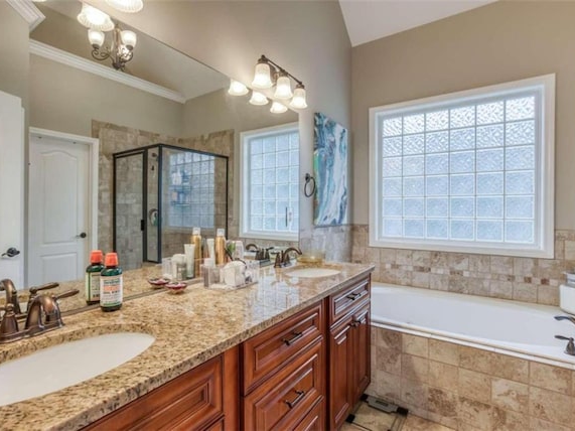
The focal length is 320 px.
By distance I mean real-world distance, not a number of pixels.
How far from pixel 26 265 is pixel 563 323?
3.11m

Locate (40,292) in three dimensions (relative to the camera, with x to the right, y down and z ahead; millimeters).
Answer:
(-832, 259, 1043)

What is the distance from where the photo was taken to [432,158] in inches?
120

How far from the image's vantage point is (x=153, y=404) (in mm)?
716

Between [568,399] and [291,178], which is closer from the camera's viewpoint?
[568,399]

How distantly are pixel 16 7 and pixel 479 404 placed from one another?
9.13 feet

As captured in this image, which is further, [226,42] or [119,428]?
[226,42]

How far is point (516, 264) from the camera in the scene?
8.74 ft

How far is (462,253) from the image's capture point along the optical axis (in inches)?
113

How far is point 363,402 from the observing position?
7.22 ft

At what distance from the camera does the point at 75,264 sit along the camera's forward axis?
1148mm

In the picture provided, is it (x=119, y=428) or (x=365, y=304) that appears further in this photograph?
(x=365, y=304)

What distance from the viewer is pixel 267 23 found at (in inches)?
86.0

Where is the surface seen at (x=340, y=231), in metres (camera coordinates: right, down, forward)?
(0.52, 0.15, 3.13)

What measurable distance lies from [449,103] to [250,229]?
2.23 metres

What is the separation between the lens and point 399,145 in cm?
321

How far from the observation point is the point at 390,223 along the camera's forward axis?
10.7 ft

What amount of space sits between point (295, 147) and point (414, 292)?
5.61 ft

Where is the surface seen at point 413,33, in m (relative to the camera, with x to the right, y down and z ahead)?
(1.20, -1.75, 3.08)

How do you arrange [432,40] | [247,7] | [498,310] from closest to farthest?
[247,7] → [498,310] → [432,40]

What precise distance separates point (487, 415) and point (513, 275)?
4.11 ft

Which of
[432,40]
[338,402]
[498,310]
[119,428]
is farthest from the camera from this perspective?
[432,40]

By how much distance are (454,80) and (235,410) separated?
313cm
